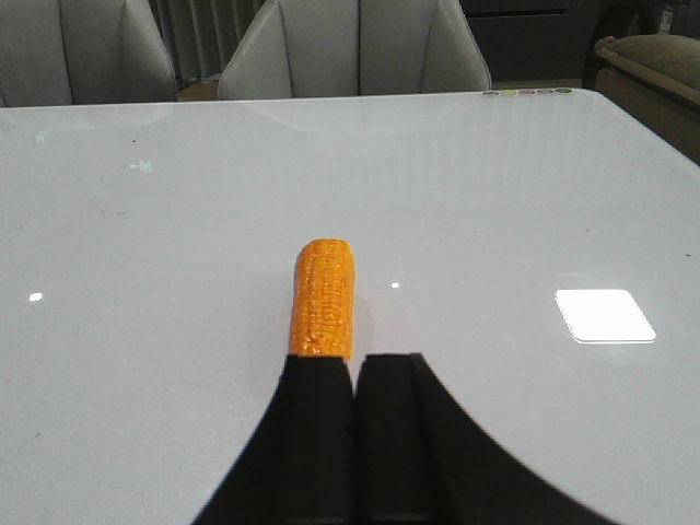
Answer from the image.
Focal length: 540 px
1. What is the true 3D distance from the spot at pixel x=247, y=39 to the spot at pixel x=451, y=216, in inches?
around 25.0 inches
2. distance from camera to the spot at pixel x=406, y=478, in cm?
around 8.1 centimeters
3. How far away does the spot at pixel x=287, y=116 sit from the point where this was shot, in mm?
around 794 millimeters
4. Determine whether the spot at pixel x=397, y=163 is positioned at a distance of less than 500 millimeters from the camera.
no
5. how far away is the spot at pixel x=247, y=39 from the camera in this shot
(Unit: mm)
around 970 millimeters
